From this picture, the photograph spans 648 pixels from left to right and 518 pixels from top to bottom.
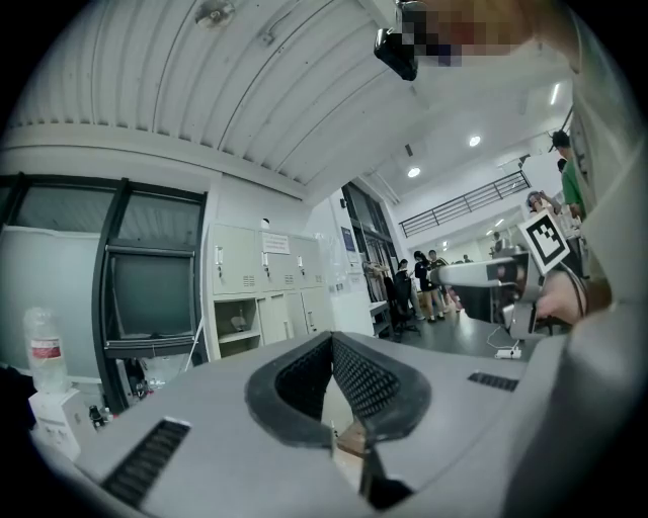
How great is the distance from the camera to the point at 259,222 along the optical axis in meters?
1.536

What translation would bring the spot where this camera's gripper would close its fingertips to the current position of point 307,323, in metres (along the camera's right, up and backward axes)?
(-0.139, -0.412, -0.937)

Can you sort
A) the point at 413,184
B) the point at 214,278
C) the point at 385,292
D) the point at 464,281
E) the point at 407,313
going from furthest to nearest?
the point at 413,184 → the point at 385,292 → the point at 407,313 → the point at 214,278 → the point at 464,281

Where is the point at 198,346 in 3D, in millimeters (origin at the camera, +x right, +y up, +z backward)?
(-1062, -740, -962)

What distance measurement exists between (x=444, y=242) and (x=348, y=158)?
573.7cm

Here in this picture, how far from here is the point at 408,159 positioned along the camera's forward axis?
14.149 ft

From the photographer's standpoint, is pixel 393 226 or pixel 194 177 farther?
pixel 393 226

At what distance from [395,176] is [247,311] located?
6.298 m

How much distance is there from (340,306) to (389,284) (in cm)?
197.5

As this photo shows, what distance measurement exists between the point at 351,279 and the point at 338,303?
1142 mm

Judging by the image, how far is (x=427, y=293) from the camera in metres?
2.859

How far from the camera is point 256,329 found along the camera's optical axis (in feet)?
2.818

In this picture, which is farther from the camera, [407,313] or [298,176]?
[407,313]

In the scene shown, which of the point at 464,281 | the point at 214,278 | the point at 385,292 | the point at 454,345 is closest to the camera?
the point at 464,281

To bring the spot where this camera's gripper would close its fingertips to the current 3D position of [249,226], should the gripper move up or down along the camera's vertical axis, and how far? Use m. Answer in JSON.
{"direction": "up", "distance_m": 0.273}

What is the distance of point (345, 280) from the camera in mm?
1548

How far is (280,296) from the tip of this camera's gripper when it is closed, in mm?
697

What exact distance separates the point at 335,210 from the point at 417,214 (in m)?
4.814

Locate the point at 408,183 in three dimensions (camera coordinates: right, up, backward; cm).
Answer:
(344.2, 312.5, -553.5)

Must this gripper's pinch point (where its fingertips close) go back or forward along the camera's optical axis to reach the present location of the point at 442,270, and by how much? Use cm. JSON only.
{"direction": "forward", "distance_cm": 6.4}

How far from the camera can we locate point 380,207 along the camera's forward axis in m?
6.034

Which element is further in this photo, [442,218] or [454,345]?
[442,218]

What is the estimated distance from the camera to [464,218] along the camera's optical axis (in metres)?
4.541

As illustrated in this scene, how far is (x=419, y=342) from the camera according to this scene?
189.6cm

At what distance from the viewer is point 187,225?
4.224ft

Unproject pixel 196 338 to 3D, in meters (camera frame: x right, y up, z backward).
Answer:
(-0.898, -0.559, -0.810)

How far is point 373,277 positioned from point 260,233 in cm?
239.6
